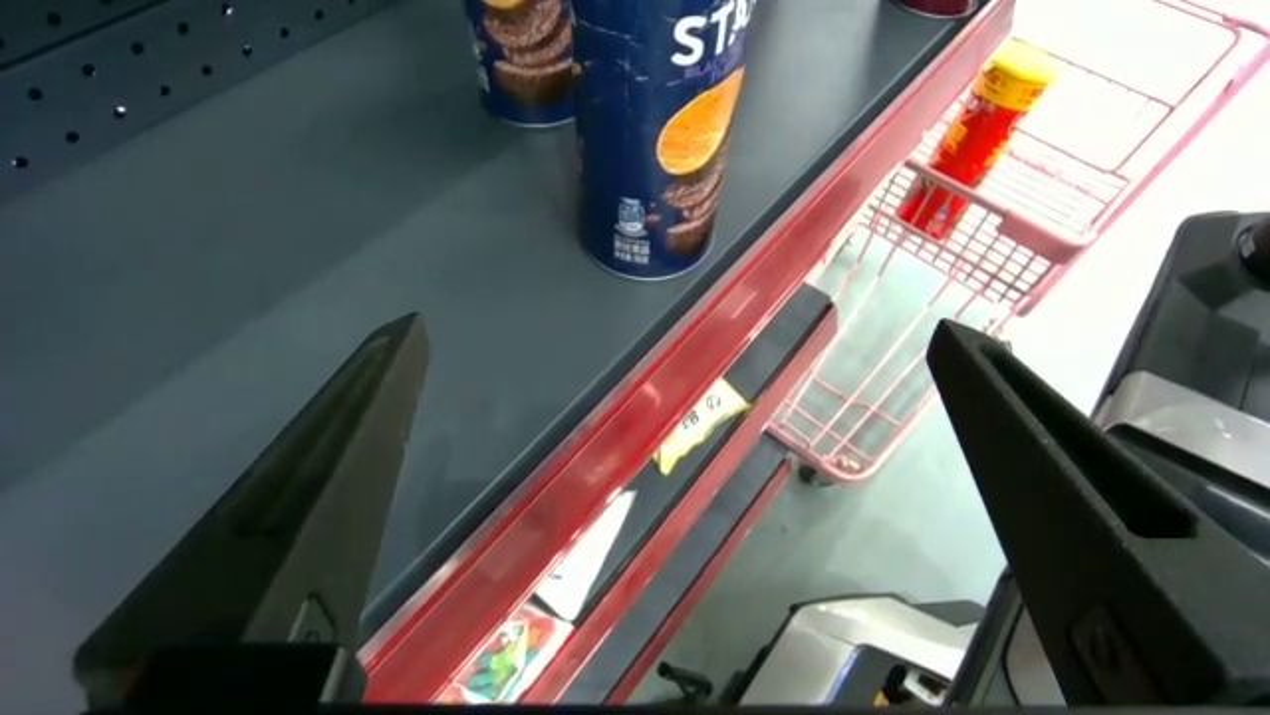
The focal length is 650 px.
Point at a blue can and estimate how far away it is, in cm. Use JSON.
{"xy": [659, 48], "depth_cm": 21.6}
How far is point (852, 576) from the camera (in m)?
1.216
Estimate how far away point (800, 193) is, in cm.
34.5
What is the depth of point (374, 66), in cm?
39.1
